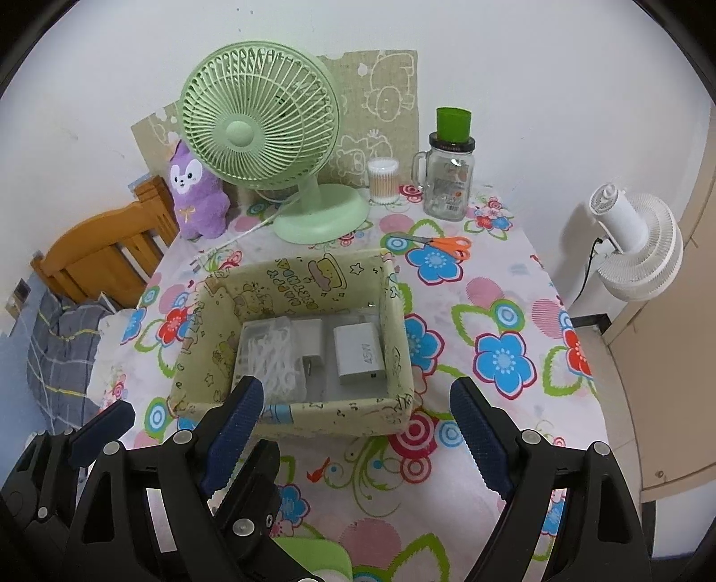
Looking at pixel (x=151, y=267) and pixel (x=448, y=532), the one further back is pixel (x=151, y=267).
The distance from pixel (x=532, y=416) to pixel (x=225, y=283) is 36.1 centimeters.
The distance between the lens and pixel (x=382, y=289) is 26.5 centimeters.
The distance between the lens and pixel (x=150, y=359) is 32.7 centimeters.
From where the picture was taken, pixel (x=526, y=336) is about 28.8 centimeters away.
Pixel (x=532, y=416) appears at a camera distance of 23.1 centimeters.
